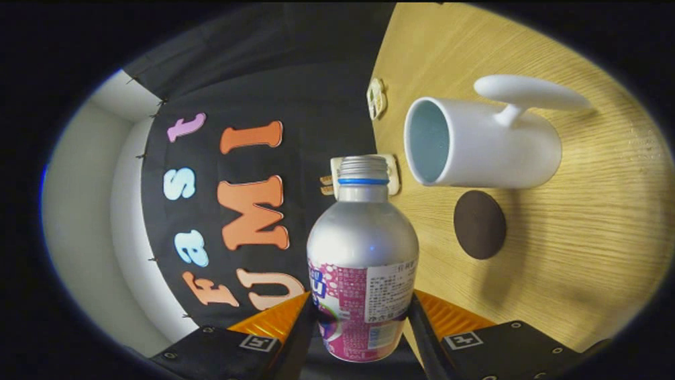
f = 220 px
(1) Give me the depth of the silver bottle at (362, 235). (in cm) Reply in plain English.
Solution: The depth of the silver bottle at (362, 235) is 10.1 cm.
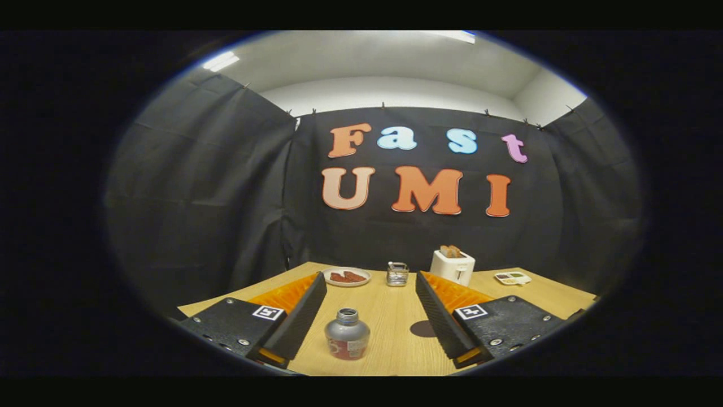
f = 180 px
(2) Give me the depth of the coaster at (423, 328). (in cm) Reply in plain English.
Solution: The depth of the coaster at (423, 328) is 37.2 cm.
